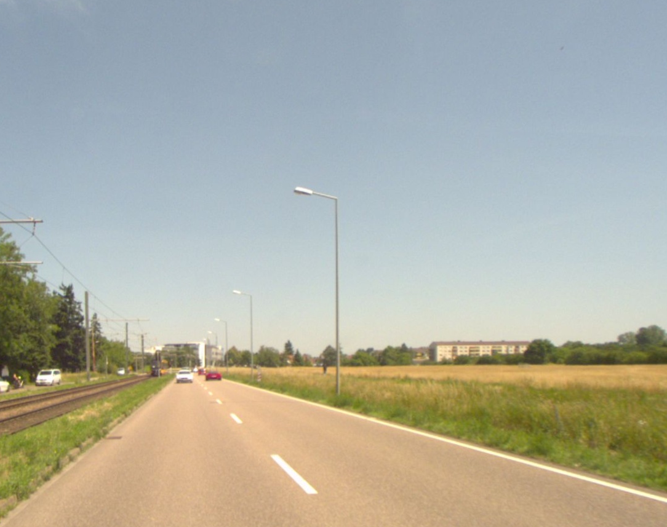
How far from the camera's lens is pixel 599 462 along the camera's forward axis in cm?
980

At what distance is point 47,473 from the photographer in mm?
7341

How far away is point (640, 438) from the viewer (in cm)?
1019

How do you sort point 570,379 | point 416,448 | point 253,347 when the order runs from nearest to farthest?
point 416,448
point 570,379
point 253,347

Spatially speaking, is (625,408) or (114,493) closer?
(114,493)

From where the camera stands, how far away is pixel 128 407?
19.4 meters

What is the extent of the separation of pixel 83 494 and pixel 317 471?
366 centimetres

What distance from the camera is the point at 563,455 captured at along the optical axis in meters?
10.5

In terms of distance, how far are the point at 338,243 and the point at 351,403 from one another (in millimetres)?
6930

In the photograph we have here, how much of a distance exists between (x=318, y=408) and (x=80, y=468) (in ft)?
42.3

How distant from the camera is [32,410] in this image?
72.3 ft

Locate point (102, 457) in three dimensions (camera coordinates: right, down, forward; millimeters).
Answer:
(-4333, 3602, 9588)

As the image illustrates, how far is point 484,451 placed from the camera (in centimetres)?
1081

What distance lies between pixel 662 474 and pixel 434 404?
27.5 ft

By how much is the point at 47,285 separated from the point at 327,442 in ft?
172

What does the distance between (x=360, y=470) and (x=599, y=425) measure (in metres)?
4.96

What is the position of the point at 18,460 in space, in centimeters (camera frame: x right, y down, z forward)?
(-446, 275, 692)

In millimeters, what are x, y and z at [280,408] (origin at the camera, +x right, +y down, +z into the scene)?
(-1953, 5352, 20569)

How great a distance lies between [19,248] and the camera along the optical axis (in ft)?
135

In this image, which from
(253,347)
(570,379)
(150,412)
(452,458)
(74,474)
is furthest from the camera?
(253,347)

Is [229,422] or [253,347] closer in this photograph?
[229,422]

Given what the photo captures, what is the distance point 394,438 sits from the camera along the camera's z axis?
12.5 metres

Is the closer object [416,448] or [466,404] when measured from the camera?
[416,448]
